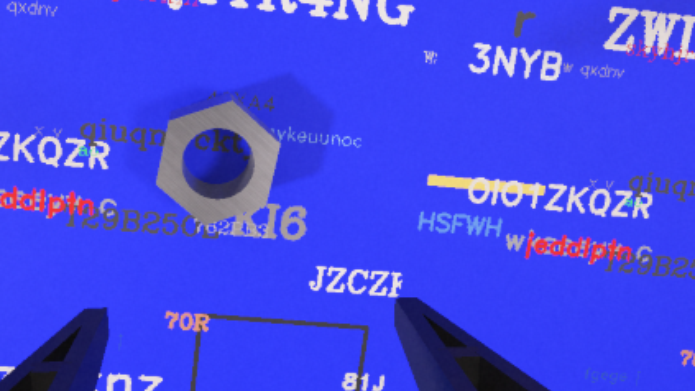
Operator: how much to nudge the hand left or right for the spot at (x=160, y=0)
Use cm. Round it. Say it as you would aloud.
Robot: Three centimetres left
Operator: What is the remaining forward travel for the fingers to reach the nut located at (x=224, y=194), in cm? Round it. Say it as you would aloud.
Robot: Eleven centimetres
Operator: How far ahead along the tool axis is the spot at (x=160, y=0) from the TCP, in cm? Round it. Say it as you would aloud.
Robot: Thirteen centimetres
